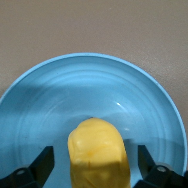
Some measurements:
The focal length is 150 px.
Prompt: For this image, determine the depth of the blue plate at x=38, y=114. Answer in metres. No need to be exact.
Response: 0.16 m.

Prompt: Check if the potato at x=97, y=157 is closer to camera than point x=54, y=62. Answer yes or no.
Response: Yes.

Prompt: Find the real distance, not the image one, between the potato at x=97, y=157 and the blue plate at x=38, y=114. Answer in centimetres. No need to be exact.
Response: 8 cm.

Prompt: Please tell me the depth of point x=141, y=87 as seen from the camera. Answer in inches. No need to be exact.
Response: 6 in.

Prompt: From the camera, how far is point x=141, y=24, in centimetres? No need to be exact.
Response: 16 cm.

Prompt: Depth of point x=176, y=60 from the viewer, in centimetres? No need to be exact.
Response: 16 cm.

